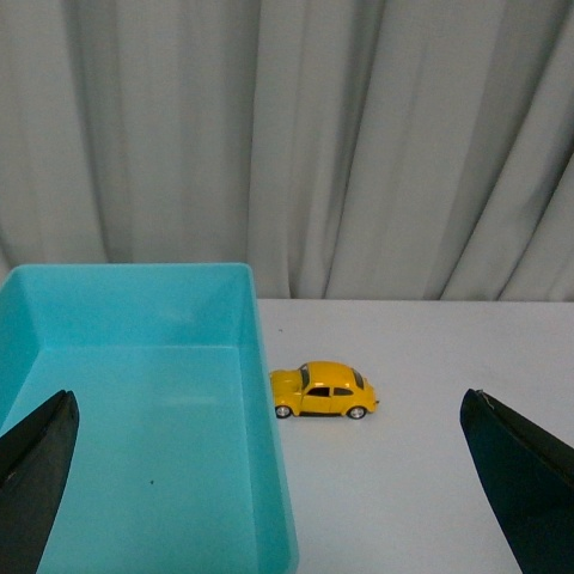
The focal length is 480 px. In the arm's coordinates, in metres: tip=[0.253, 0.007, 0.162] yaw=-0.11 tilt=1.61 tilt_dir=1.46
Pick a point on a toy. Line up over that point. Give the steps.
Toy: pixel (324, 390)
Spot straight below the gripper: below the picture
Error right in the picture ≈ 0.092 m
Error up in the picture ≈ 0.259 m
Picture right, in the arm's axes = (cos(yaw), sin(yaw)) = (cos(-0.11), sin(-0.11)) = (0.994, -0.110)
Picture up, in the arm's axes = (-sin(yaw), cos(yaw)) = (0.110, 0.994)
Move = error right × picture right + error up × picture up = 0.092 × (0.994, -0.110) + 0.259 × (0.110, 0.994) = (0.120, 0.247) m
Target = tip + move = (0.253, 0.007) + (0.120, 0.247) = (0.373, 0.254) m
Length of the move = √(0.120² + 0.247²) = 0.275 m
Lined up before moving (within 0.02 m)? 0.275 ≥ 0.02, so no
